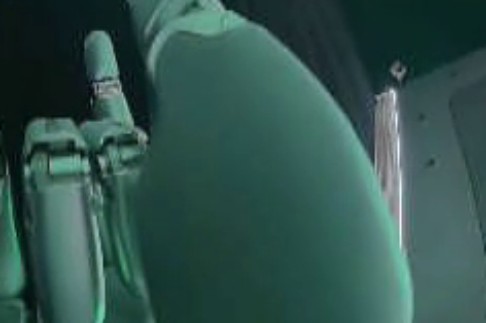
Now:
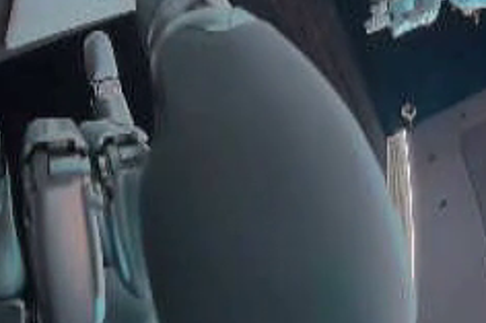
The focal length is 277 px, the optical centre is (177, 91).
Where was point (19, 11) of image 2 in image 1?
out of view
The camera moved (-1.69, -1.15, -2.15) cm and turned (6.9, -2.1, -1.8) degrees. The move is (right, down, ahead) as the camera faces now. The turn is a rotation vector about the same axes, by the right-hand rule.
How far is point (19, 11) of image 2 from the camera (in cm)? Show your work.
Same point in image 1: out of view, so can't triangulate
Depth ≈ 14.0 cm
